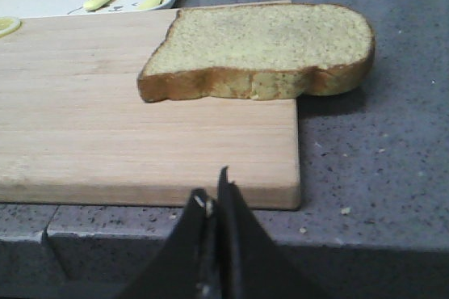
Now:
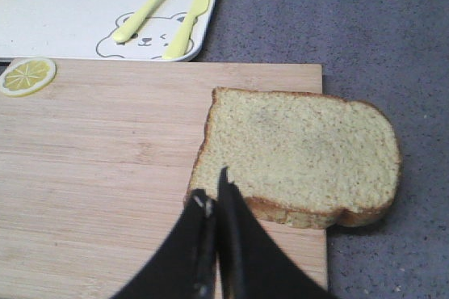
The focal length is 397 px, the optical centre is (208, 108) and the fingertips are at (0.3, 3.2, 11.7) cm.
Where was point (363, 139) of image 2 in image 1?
[332, 25]
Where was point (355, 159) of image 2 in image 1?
[324, 37]
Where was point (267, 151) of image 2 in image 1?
[231, 40]
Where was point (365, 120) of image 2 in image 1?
[334, 14]
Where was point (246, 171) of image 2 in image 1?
[208, 54]
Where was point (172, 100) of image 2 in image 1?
[137, 33]
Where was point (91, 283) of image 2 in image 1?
[23, 159]
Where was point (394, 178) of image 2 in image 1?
[366, 46]
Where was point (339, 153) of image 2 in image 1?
[307, 34]
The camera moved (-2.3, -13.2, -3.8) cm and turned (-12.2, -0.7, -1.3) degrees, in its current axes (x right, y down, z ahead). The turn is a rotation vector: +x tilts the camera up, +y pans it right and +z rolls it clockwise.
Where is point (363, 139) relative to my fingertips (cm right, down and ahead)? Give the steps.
In image 1: (332, 25)
Lens distortion: small
Corrected for the turn = (332, 25) rotated by (12.2, 0.7, 1.3) degrees = (349, -66)
Disparity in y = -66 - 139 = -205 px
Pixels from centre = -66 - 108 = -174 px
Depth = (focal length × move down - pixels from centre × move ahead) / disparity = (397 × (-13.2) - (-174) × (-3.8)) / (-205) = (-5240.4 - 661.2) / (-205) = -5901.6 / (-205) = 28.8 cm
Right of the camera = (x - centre x) × depth / focal length = (363 - 208) × 28.8 / 397 = 11.2 cm
Down from the camera = (y - centre y) × depth / focal length = (139 - 108) × 28.8 / 397 = 2.2 cm
Offset = (right, down, depth) - fingertips = (11.2, 2.2, 28.8) - (0.3, 3.2, 11.7) = (10.9, -1.0, 17.1) cm
Would closing now pinch that exact spot? no
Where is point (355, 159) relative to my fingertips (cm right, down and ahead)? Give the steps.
In image 1: (324, 37)
Lens distortion: small
Corrected for the turn = (324, 37) rotated by (12.2, 0.7, 1.3) degrees = (340, -53)
Disparity in y = -53 - 159 = -212 px
Pixels from centre = -53 - 108 = -161 px
Depth = (focal length × move down - pixels from centre × move ahead) / disparity = (397 × (-13.2) - (-161) × (-3.8)) / (-212) = (-5240.4 - 611.8) / (-212) = -5852.2 / (-212) = 27.6 cm
Right of the camera = (x - centre x) × depth / focal length = (355 - 208) × 27.6 / 397 = 10.2 cm
Down from the camera = (y - centre y) × depth / focal length = (159 - 108) × 27.6 / 397 = 3.5 cm
Offset = (right, down, depth) - fingertips = (10.2, 3.5, 27.6) - (0.3, 3.2, 11.7) = (9.9, 0.3, 15.9) cm
Would closing now pinch that exact spot? no
